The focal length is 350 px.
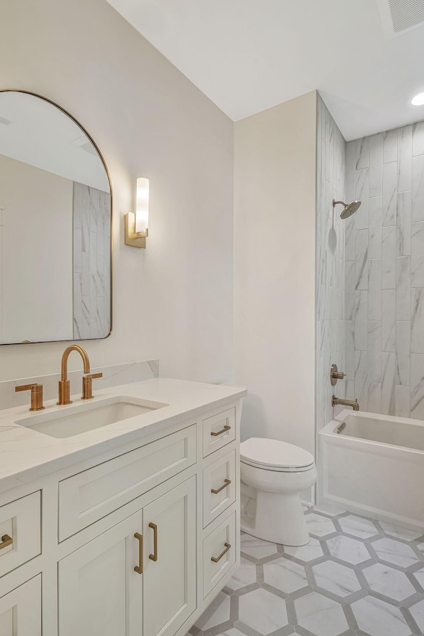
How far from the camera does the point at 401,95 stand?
237 cm

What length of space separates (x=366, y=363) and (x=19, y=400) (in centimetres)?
255

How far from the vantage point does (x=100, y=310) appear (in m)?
1.56

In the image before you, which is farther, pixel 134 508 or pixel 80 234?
pixel 80 234

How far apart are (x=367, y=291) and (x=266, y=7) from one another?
1994mm

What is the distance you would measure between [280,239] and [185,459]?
5.59 feet

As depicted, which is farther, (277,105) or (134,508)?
(277,105)

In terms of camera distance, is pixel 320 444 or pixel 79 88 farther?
pixel 320 444

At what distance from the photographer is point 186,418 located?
116 centimetres

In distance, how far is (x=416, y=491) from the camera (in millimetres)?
1957

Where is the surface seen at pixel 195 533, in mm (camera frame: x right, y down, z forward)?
(-59, 755, 1214)

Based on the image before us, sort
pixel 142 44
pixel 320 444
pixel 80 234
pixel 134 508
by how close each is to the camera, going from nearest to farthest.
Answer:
pixel 134 508, pixel 80 234, pixel 142 44, pixel 320 444

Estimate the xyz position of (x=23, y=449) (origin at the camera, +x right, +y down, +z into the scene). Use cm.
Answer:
(-44, 31, 82)

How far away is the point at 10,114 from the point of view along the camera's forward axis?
4.14 feet

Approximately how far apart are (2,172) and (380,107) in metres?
2.45

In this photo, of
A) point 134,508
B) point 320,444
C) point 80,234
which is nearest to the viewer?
point 134,508

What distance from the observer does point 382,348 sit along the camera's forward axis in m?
2.82

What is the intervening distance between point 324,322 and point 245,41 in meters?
1.68

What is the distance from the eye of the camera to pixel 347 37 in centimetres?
190

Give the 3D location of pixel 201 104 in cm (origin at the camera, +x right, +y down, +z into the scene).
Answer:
(-6, -135, 230)

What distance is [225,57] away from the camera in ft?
6.69

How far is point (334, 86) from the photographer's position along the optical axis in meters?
2.27

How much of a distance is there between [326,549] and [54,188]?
2117 millimetres
